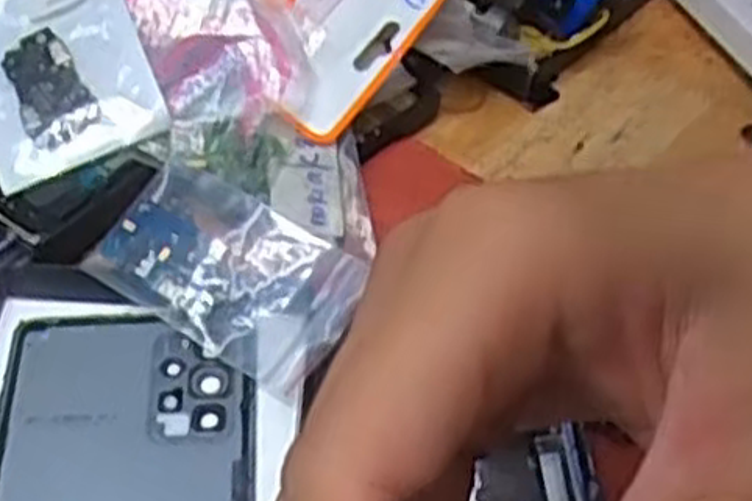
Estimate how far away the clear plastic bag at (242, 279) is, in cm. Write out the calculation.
Edges: (124, 212), (342, 337)
Physical span ≈ 7.8 cm
Span in the image = √((342 − 124)² + (337 − 212)²) = 251 px
Focal length ≈ 1060 px
Distance = focal length × physical span ÷ span in the image = 1060 × 7.8 ÷ 251 = 32.9 cm
